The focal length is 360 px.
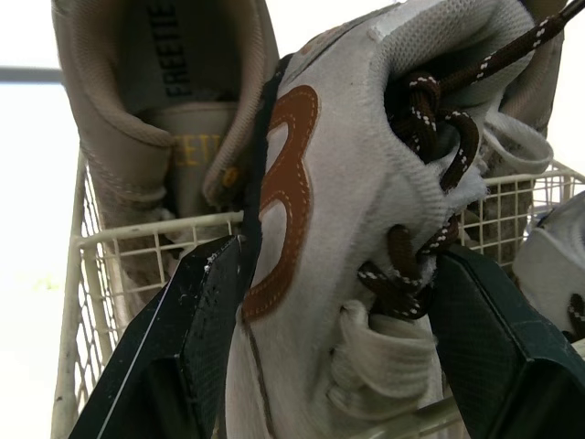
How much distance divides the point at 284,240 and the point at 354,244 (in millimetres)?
23

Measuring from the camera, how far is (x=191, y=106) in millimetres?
138

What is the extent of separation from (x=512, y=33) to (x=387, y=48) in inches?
1.16

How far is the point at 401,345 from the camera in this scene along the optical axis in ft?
0.255

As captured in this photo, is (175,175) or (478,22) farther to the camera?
(175,175)

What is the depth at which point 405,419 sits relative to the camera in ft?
0.313

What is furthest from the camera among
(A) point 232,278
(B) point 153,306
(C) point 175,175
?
(C) point 175,175

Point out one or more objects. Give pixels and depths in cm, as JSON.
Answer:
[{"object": "small grey shoe", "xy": [366, 230], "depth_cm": 7.6}]

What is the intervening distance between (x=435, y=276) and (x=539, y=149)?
0.147m

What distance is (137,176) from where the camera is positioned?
137mm

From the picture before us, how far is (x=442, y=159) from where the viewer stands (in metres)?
0.083

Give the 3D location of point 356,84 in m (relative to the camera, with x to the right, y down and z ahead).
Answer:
(0.013, -0.030, 0.079)

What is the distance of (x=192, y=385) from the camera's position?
0.207ft

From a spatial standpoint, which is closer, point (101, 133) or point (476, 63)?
point (476, 63)

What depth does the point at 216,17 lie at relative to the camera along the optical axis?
5.34 inches

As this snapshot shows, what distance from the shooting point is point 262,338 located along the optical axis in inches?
3.96

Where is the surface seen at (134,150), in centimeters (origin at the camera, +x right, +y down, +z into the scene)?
(-5.8, -2.5, 12.8)

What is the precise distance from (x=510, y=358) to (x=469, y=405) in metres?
0.019
